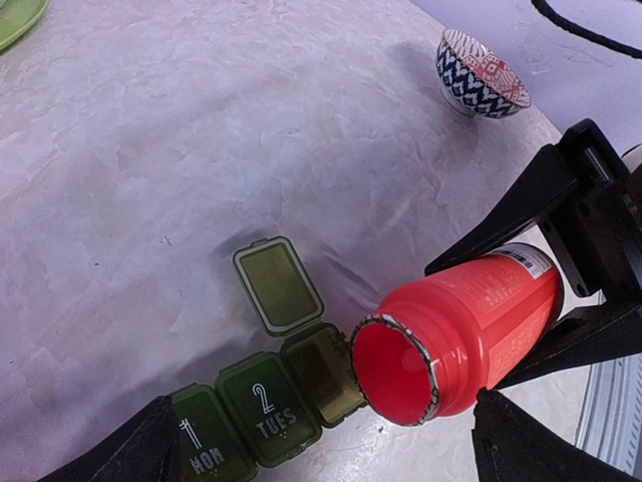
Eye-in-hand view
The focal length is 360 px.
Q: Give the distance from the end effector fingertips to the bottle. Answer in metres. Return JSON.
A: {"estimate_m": 0.044}
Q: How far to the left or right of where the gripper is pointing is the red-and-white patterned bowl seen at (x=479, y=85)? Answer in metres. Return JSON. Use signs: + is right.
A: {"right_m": 0.141}
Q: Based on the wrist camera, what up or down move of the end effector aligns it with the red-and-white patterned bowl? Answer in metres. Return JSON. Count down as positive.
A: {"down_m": -0.091}
